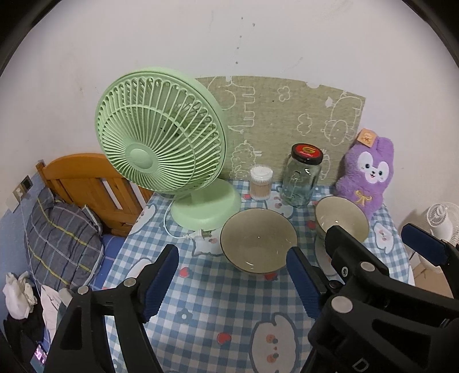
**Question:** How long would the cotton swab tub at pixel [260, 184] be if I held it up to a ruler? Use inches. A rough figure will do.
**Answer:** 3

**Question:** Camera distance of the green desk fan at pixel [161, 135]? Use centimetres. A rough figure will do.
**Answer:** 18

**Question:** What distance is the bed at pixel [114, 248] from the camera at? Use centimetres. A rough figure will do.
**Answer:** 66

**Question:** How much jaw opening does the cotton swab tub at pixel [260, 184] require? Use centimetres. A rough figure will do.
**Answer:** 5

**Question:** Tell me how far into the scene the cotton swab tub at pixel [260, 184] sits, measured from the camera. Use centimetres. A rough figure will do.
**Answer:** 40

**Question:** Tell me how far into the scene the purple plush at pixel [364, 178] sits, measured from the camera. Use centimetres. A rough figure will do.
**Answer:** 31

